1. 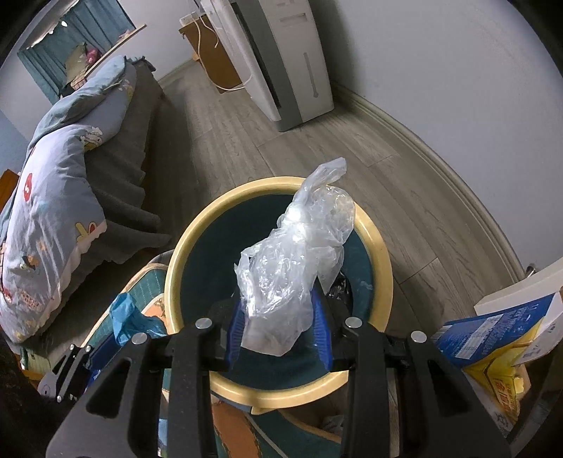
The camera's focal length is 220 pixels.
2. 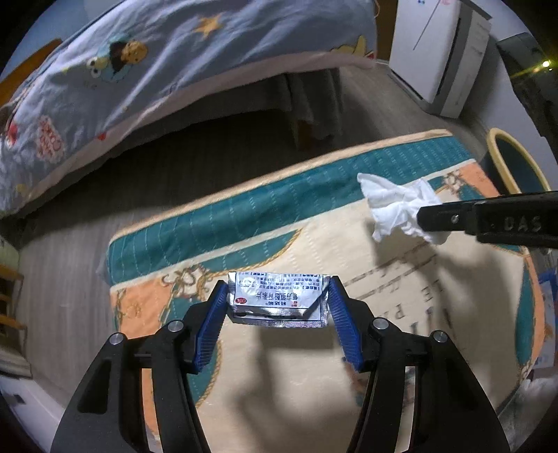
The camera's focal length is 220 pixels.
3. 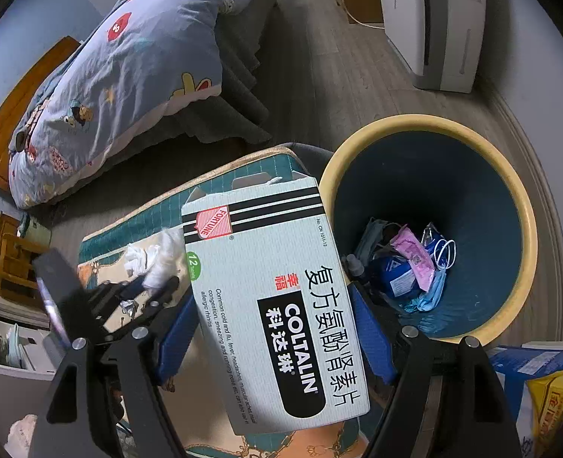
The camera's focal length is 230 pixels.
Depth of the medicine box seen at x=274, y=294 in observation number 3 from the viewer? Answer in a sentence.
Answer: The medicine box seen at x=274, y=294 in observation number 3 sits about 97 mm away.
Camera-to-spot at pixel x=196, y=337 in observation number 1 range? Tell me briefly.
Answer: 67 mm, roughly.
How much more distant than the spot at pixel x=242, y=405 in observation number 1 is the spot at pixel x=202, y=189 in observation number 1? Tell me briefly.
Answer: 538 mm more distance.
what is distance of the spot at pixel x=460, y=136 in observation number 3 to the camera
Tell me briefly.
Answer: I'd say 198 mm.
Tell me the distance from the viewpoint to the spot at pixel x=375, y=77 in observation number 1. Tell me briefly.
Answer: Close to 444 mm.
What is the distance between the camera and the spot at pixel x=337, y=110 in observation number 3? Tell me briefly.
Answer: That's 595 mm.
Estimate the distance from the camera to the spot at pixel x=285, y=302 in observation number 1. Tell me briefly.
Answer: I'd estimate 97 mm.
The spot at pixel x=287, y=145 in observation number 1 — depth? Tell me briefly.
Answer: 671 mm.
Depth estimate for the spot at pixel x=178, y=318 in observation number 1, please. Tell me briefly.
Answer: Looks like 224 mm.
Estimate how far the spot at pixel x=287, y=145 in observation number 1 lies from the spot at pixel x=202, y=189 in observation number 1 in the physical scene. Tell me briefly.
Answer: ~317 mm
